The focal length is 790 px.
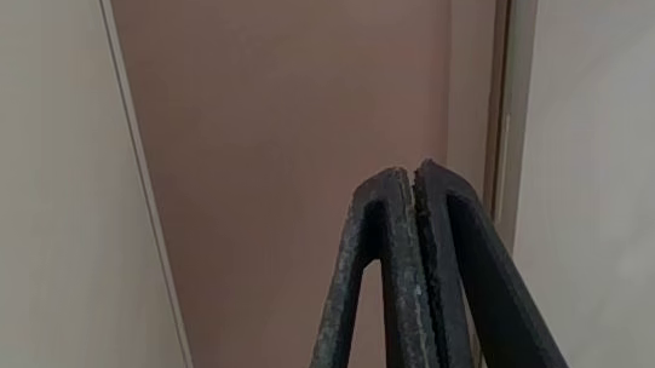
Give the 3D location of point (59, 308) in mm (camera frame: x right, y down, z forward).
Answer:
(-120, 56, 352)

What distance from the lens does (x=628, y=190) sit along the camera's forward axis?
25.95 inches

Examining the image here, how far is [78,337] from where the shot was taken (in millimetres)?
376

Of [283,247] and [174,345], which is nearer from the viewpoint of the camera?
[174,345]

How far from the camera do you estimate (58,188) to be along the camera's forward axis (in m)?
0.373

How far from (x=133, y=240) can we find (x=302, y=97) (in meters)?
0.204

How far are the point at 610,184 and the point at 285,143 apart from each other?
27.6 centimetres

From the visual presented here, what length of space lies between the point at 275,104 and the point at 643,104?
0.964 ft

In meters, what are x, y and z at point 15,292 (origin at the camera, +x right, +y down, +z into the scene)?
(-0.120, 0.042, 0.302)

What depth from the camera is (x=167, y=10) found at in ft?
2.018

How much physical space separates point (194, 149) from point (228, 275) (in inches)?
5.46

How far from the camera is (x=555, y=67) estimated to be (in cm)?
59.3

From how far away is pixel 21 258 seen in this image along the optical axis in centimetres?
31.2

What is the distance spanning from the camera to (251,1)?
2.015 feet

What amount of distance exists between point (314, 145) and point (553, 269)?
9.49 inches

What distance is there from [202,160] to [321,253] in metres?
0.144

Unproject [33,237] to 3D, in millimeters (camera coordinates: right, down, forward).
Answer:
(-122, 23, 327)

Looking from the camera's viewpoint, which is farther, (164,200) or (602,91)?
(164,200)

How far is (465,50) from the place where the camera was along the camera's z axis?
61.6 centimetres

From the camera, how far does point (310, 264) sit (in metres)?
0.747
